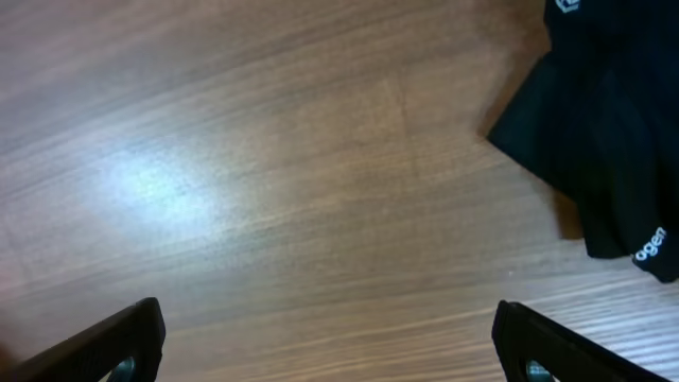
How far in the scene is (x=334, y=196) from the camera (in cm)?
31.6

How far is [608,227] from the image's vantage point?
9.87 inches

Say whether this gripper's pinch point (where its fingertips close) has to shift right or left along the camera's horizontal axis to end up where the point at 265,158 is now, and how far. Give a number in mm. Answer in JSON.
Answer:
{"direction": "left", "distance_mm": 66}

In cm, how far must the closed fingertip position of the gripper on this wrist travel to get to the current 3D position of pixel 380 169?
22.3

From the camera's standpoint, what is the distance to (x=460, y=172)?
297 millimetres

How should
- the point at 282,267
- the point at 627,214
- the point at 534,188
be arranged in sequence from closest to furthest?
1. the point at 627,214
2. the point at 534,188
3. the point at 282,267

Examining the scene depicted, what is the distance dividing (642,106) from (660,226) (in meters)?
0.09

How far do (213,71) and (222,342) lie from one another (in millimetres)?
266

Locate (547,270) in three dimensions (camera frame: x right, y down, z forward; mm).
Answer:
(181, 68, 292)

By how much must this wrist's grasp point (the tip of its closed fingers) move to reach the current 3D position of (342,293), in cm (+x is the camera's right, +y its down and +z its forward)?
(0.6, 6.2, 22.7)

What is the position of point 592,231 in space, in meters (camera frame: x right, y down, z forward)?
(0.196, 0.032, 0.261)

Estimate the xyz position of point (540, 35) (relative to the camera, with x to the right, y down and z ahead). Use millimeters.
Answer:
(168, -127, 279)

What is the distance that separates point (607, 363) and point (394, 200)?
24.7 cm

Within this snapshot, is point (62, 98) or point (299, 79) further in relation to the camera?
point (62, 98)

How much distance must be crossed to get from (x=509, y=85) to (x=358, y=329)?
254 millimetres

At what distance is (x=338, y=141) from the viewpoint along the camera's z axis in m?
0.31

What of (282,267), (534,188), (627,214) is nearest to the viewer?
(627,214)

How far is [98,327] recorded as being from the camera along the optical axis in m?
0.07

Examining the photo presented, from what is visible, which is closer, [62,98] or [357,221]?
[357,221]

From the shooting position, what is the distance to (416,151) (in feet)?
0.99

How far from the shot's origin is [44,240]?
0.37 meters

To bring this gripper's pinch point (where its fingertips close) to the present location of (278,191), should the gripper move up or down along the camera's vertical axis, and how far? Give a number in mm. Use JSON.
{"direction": "up", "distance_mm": 33}

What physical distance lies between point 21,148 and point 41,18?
135 millimetres

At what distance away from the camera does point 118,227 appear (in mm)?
352

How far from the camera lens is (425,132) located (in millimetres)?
299

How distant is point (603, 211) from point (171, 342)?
1.327 ft

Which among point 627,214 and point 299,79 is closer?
point 627,214
